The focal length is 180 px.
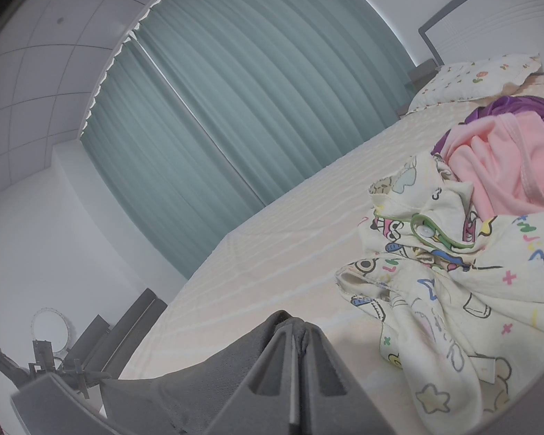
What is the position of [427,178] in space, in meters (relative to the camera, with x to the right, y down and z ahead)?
(0.135, -0.038, 0.122)

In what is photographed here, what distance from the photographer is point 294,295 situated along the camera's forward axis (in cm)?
25.8

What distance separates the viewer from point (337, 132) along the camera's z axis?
1.288 m

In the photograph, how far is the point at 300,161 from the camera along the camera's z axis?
1440 mm

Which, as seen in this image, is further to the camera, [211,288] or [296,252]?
[211,288]

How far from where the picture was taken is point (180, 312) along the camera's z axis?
58.8 centimetres

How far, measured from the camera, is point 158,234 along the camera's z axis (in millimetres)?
2177

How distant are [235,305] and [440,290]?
0.360 meters

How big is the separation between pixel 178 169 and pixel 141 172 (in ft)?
1.750

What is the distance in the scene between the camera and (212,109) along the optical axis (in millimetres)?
1414

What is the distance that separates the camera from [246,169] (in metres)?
1.572

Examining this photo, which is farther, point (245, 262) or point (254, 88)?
point (254, 88)

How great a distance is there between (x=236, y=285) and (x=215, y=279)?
0.703 ft

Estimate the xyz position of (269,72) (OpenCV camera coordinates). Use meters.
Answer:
(-0.048, -1.136, 1.201)

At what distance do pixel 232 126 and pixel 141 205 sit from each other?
1527 millimetres

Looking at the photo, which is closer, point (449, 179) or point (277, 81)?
point (449, 179)

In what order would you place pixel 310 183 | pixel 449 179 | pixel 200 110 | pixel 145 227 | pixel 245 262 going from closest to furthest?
1. pixel 449 179
2. pixel 245 262
3. pixel 310 183
4. pixel 200 110
5. pixel 145 227

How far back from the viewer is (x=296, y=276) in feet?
0.989

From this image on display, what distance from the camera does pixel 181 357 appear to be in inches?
12.39

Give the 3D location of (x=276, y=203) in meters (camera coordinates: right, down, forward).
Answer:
(0.028, -0.086, 1.070)

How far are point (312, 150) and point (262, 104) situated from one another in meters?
0.549

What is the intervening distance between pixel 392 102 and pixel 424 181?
152.9cm

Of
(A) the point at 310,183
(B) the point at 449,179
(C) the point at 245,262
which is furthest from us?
(A) the point at 310,183
